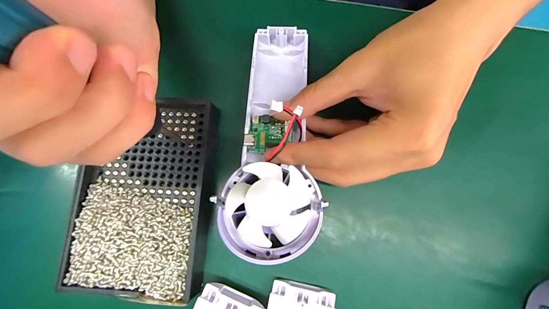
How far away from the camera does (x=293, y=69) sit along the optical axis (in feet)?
0.685

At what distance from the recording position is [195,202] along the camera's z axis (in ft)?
0.610

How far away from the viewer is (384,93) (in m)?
0.142

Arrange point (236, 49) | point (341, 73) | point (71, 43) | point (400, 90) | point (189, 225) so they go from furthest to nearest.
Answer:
point (236, 49)
point (189, 225)
point (341, 73)
point (400, 90)
point (71, 43)

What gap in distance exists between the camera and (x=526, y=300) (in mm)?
174

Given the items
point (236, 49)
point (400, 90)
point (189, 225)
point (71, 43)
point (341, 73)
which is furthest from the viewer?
point (236, 49)

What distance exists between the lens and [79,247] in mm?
173

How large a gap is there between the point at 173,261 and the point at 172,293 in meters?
0.019

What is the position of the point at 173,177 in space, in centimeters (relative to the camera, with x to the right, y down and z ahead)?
(-7.4, 1.7, 19.0)

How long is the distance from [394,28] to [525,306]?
201mm

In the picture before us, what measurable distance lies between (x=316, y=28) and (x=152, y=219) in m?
0.202

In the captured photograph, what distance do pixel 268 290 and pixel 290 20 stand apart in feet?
0.710

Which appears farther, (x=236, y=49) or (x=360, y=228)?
(x=236, y=49)

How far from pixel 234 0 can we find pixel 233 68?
6.3cm

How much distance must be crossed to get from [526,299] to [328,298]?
5.29 inches

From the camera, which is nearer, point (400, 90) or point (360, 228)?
point (400, 90)

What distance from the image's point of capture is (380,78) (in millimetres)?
147

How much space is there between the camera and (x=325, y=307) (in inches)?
6.61

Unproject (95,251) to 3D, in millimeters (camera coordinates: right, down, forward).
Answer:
(-119, 64, 172)

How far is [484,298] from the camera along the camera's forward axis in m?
0.176

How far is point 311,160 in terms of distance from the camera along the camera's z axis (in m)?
0.156

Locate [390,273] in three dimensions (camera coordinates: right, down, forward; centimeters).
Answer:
(9.3, 9.5, 20.7)

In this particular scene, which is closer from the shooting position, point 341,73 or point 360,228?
point 341,73
